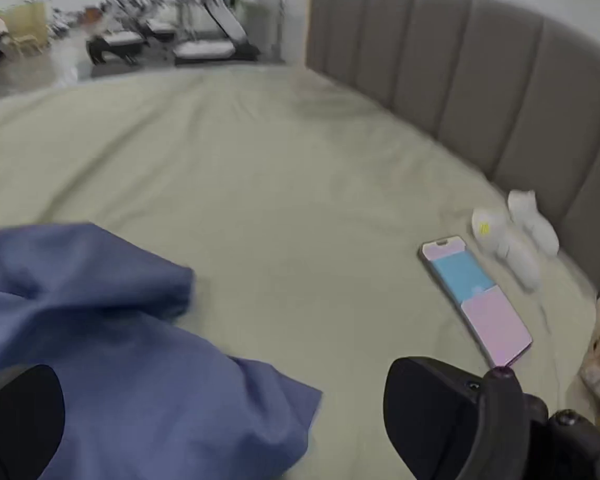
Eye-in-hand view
The spot at pixel <282, 182> has a depth from the camera of 15 inches.
Of the spot at pixel <171, 281> and the spot at pixel <131, 479>, the one in front from the camera's view is the spot at pixel <131, 479>.
From the lens, the spot at pixel <116, 374> is about 6 inches away.
Looking at the spot at pixel <44, 203> and the spot at pixel <51, 170>, the camera sits closer to the spot at pixel <44, 203>.
The distance from the camera to the spot at pixel <136, 343> is 7 inches.
